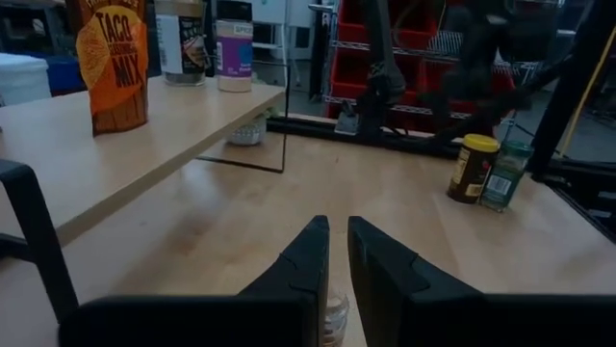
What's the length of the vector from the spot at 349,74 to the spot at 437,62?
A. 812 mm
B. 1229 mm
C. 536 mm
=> C.
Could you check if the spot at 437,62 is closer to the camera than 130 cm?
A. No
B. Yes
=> A.
